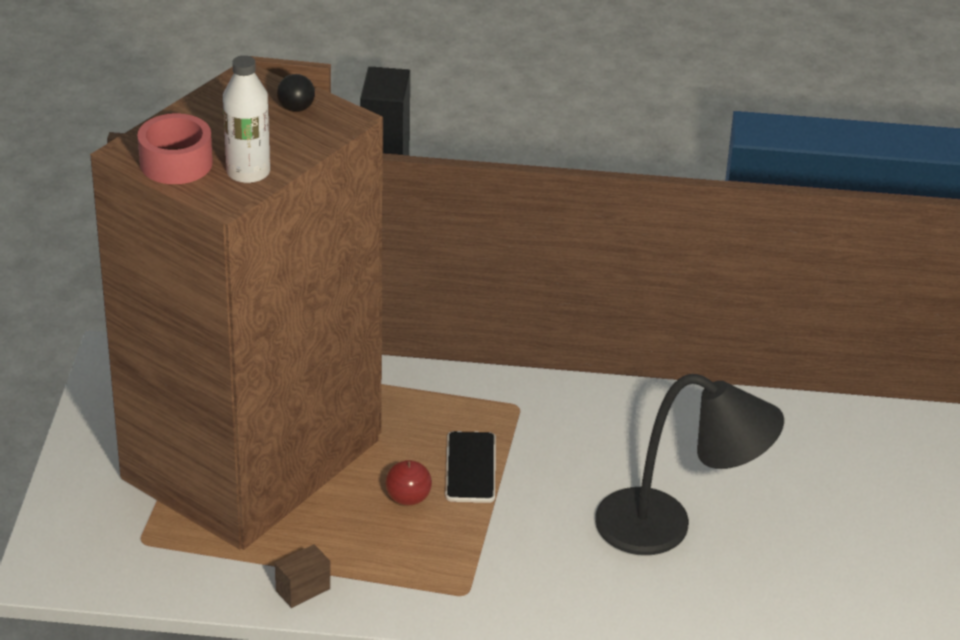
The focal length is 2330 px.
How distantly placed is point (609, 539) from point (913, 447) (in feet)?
1.772

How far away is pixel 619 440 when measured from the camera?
3628 mm

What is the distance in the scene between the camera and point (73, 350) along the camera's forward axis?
485.6 cm

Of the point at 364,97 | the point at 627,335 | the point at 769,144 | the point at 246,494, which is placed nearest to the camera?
the point at 246,494

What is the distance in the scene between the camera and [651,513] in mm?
3476

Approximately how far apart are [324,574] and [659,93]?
2607 mm

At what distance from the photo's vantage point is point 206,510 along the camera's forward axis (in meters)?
3.418

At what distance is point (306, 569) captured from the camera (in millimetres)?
3306

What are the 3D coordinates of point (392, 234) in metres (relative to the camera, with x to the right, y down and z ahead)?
(-0.149, -0.145, 3.957)

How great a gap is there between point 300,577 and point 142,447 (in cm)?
33.3

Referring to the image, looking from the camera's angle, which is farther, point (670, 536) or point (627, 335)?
point (627, 335)

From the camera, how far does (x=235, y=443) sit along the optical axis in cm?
328.5

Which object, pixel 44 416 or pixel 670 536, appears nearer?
pixel 670 536

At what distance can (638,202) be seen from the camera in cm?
386.5

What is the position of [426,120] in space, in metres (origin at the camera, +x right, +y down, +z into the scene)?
(-0.128, -0.477, 5.559)

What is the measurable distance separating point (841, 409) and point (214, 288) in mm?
1111

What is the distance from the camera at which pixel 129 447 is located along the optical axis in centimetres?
346.5
